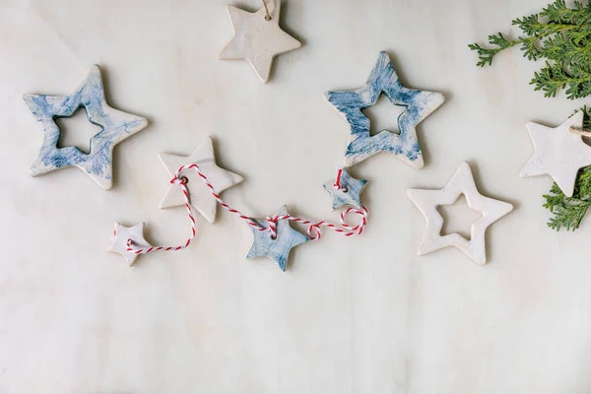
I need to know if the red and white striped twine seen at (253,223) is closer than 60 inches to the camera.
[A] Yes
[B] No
A
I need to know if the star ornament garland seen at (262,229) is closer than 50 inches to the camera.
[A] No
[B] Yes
B
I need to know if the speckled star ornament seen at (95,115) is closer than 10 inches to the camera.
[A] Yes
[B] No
B
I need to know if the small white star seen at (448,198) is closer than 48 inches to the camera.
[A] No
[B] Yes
B
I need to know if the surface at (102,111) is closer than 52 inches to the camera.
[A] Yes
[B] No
A
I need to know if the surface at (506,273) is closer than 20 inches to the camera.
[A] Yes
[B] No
B
